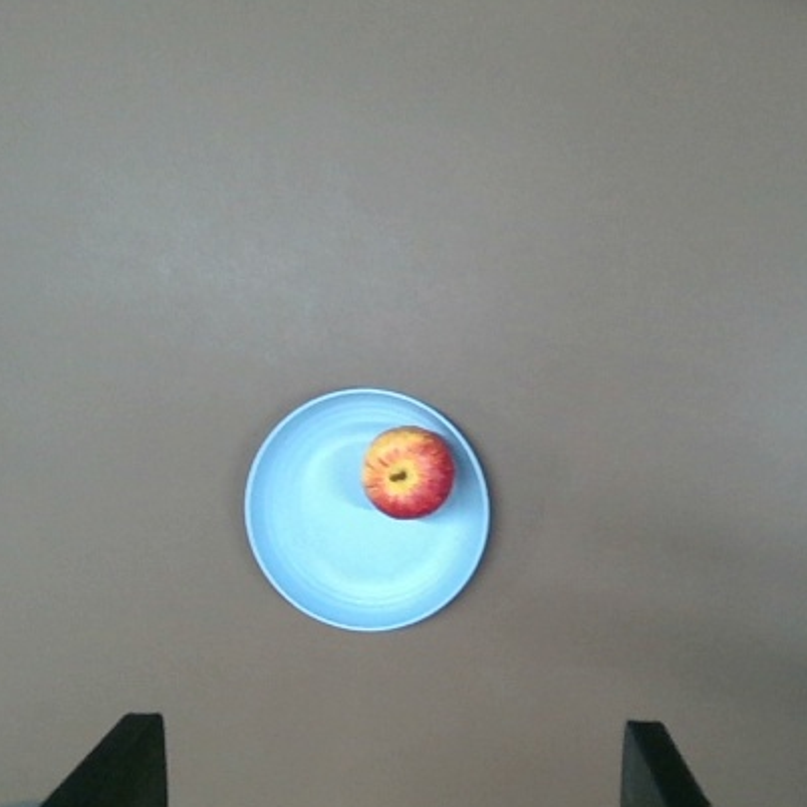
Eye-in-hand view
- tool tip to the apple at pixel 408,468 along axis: 43 cm
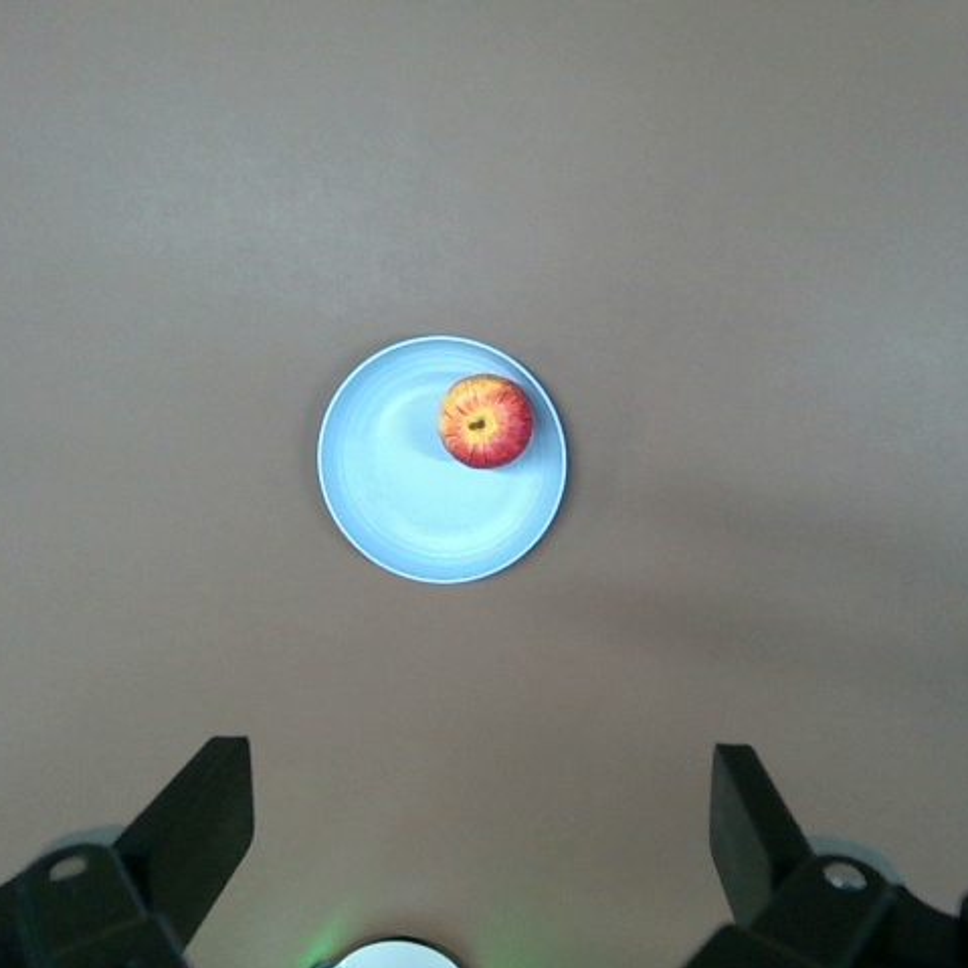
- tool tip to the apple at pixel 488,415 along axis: 43 cm
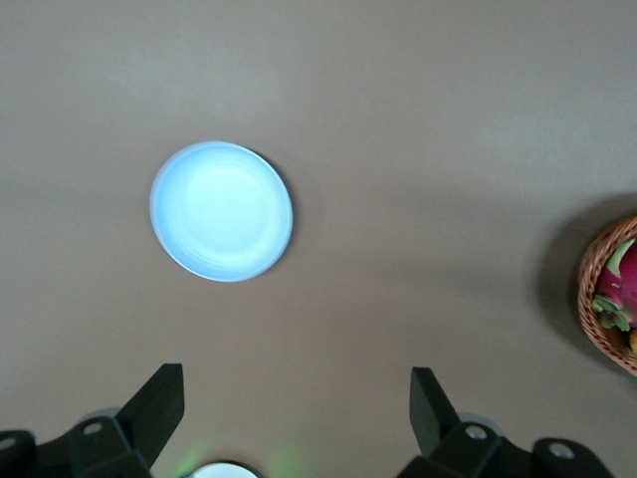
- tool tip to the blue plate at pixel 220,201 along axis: 41 cm
